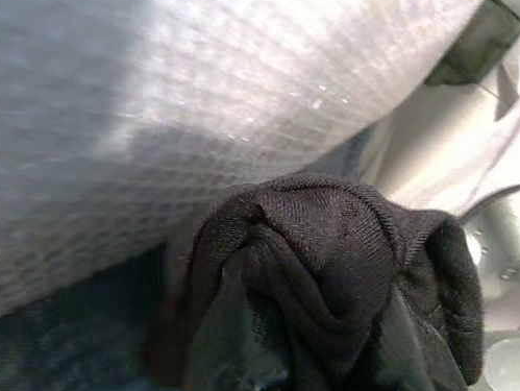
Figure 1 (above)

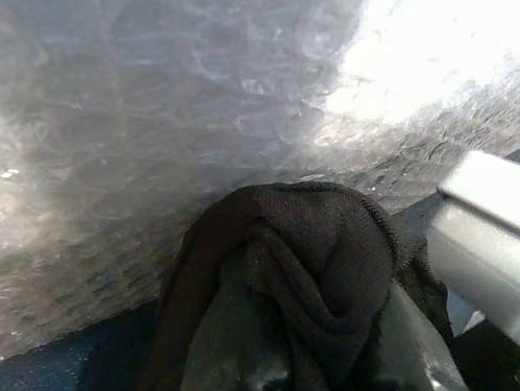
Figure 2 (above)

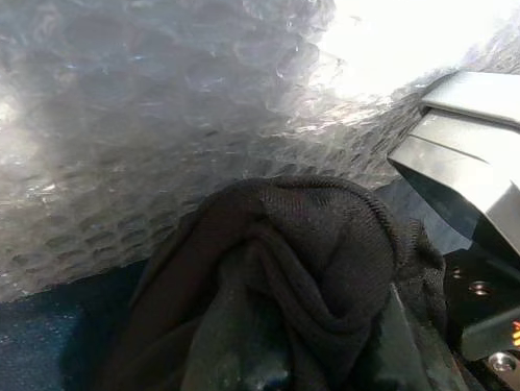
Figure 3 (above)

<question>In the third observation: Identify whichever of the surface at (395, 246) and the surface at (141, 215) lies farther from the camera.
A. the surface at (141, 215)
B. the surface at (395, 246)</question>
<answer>A</answer>
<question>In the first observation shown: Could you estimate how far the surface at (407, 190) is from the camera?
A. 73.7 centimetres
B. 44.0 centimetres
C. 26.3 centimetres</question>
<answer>B</answer>
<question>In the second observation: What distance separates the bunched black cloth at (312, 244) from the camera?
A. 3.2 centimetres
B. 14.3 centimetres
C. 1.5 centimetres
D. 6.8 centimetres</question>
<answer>D</answer>
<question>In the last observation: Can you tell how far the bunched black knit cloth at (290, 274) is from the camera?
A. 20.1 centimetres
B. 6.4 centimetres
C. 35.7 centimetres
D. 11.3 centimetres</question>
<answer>B</answer>
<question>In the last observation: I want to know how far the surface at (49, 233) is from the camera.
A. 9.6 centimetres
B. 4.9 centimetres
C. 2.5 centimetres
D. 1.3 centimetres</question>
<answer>A</answer>
